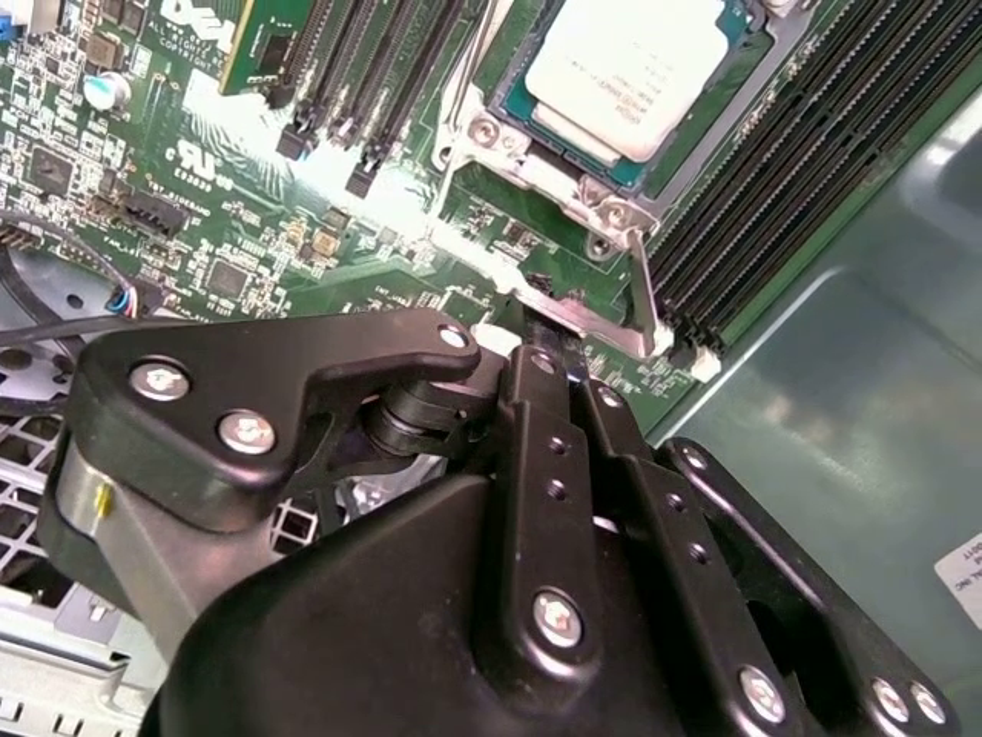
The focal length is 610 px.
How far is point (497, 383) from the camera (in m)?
0.124
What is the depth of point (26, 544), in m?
0.190
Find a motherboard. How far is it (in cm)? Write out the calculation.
Position in the image: (629, 169)
Opposite edges: (37, 214), (852, 214)
Size in pixels = 852 − 37 = 815 px
True size ≈ 25.7 cm
Distance from the camera = focal length × true size ÷ size in pixels = 610 × 25.7 ÷ 815 = 19.2 cm
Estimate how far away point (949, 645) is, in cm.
11.9
